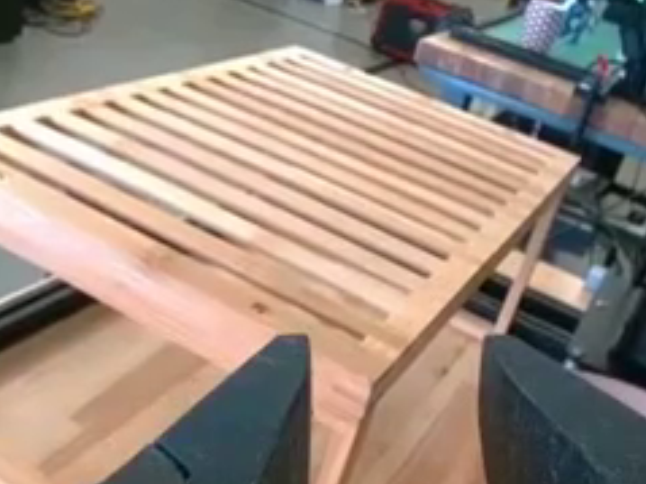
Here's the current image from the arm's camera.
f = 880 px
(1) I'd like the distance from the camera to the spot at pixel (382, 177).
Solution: 517 millimeters
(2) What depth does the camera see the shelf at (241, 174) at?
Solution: 469 millimeters
